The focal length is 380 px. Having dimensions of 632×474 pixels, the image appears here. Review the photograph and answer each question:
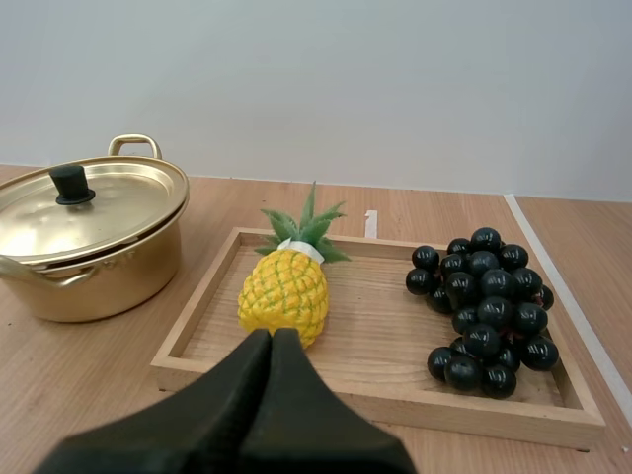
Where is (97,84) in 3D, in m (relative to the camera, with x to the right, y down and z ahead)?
(-0.268, -0.190, 0.459)

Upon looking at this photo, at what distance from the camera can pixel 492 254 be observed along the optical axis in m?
0.27

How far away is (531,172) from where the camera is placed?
447 millimetres

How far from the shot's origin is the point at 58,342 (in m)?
0.28

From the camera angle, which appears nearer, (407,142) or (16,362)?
(16,362)

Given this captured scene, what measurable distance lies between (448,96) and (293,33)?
0.584ft

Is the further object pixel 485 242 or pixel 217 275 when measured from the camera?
pixel 217 275

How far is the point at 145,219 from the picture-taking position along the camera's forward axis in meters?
0.29

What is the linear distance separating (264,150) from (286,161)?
3.1cm

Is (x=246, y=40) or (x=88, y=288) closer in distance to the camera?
(x=88, y=288)

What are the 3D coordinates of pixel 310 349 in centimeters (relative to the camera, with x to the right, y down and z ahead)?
(-0.6, 7.5, 26.6)

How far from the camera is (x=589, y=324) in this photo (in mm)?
295

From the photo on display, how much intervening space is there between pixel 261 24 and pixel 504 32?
0.24 meters

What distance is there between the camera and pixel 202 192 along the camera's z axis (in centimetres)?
47.6

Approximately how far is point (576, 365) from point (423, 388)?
9.5 centimetres

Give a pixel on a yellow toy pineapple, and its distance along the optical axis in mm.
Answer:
[284, 286], 236 mm

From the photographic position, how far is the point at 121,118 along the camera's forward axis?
0.48 meters

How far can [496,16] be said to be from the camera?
36.3 centimetres
